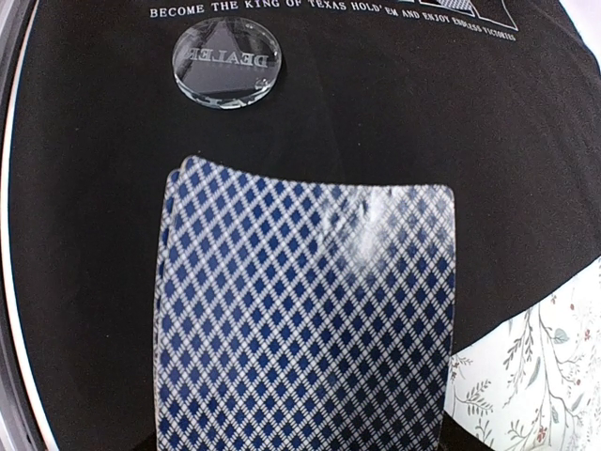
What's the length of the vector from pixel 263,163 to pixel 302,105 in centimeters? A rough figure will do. 4 centimetres
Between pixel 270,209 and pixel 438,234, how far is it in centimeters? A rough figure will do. 4 centimetres
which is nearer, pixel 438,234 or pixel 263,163 Pixel 438,234
